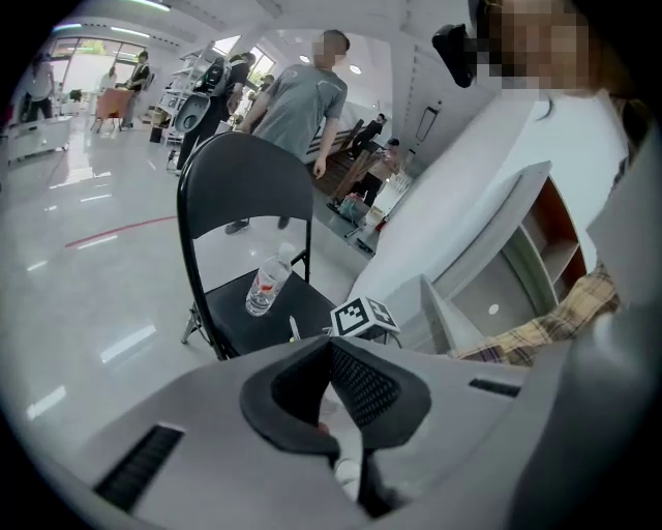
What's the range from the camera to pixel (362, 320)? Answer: 22.6 cm.
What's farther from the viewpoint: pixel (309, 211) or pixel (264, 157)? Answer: Pixel (309, 211).
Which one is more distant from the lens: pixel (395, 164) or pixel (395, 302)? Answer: Pixel (395, 164).
